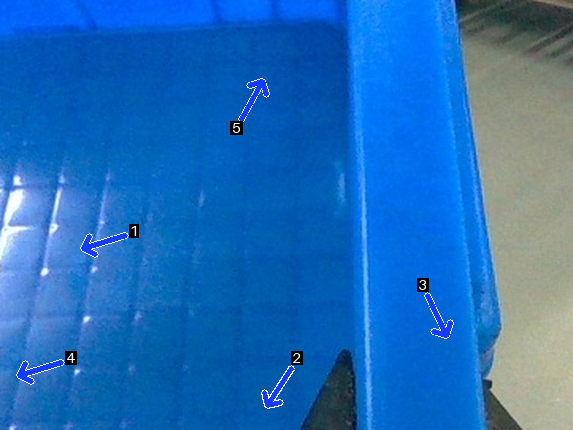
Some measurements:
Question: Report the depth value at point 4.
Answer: 251 mm.

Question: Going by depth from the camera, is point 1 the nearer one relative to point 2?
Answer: No.

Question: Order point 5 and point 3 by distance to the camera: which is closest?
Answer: Point 3.

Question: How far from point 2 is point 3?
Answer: 160 mm.

